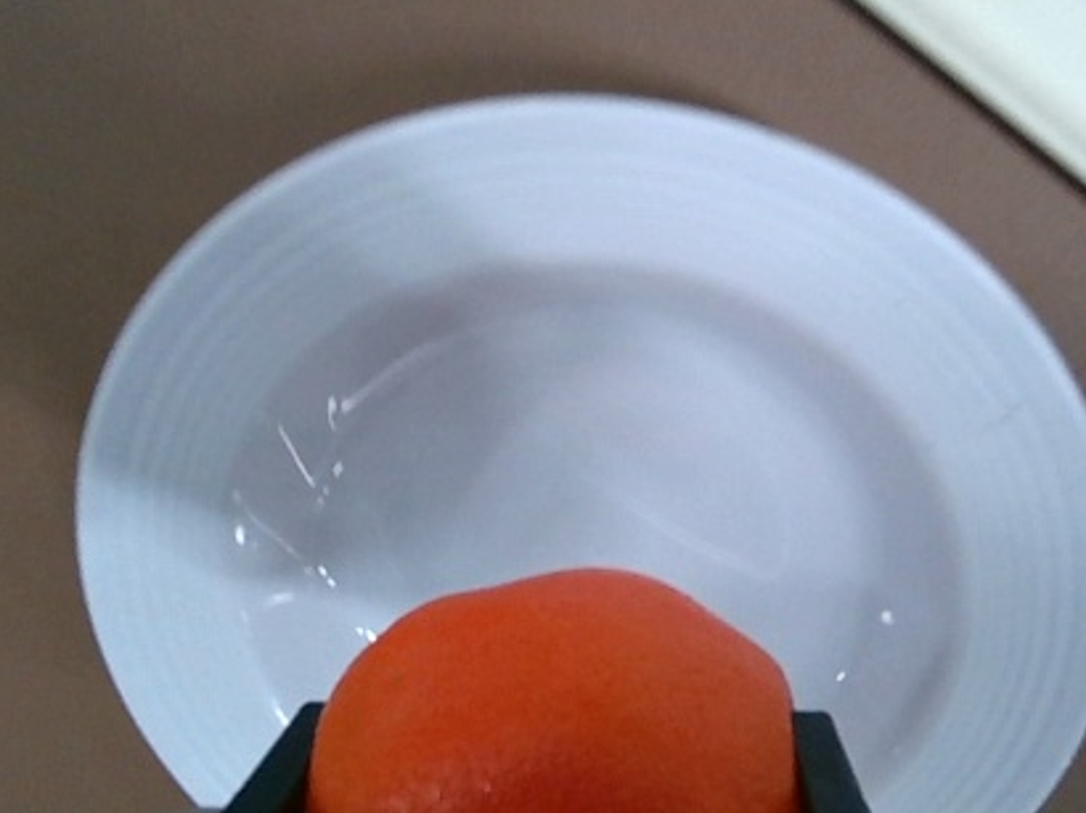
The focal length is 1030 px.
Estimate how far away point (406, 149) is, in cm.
18.5
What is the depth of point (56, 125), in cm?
21.5
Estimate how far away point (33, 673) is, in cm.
26.9
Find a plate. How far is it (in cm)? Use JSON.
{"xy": [507, 337], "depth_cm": 21.2}
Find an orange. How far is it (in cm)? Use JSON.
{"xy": [554, 806], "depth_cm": 11.7}
